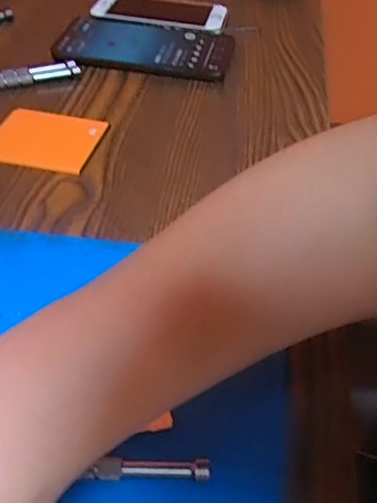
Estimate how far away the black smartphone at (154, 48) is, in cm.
52.9
